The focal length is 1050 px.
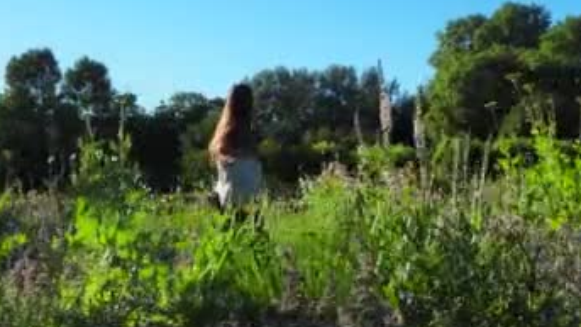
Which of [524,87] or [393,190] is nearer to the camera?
[393,190]

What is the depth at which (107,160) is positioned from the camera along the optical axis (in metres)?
4.46

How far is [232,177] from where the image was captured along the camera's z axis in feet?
26.9

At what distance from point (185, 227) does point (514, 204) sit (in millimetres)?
1817

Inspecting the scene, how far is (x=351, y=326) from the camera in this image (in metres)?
3.10

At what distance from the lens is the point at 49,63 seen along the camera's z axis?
166ft

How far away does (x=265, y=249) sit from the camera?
4.80 meters

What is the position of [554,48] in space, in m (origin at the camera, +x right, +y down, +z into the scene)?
(12.01, -5.24, 47.54)

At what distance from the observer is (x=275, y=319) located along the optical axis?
3.75m

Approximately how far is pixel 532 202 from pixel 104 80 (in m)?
45.4

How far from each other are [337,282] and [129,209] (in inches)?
38.3

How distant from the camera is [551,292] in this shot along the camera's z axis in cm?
309

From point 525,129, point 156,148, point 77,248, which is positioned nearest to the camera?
point 77,248

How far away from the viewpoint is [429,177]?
4441 millimetres

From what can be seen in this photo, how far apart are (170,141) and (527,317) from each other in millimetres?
39412

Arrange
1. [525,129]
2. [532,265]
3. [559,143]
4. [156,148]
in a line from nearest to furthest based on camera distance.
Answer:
1. [532,265]
2. [559,143]
3. [525,129]
4. [156,148]

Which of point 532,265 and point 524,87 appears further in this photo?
point 524,87

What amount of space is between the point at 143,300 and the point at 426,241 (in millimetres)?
1035

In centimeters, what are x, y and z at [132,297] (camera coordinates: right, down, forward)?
(-56, 47, 373)

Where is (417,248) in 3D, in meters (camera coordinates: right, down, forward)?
(0.41, 0.27, 3.34)

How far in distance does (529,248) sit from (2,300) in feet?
5.80

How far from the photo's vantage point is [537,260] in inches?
134

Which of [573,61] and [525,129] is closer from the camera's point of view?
[525,129]
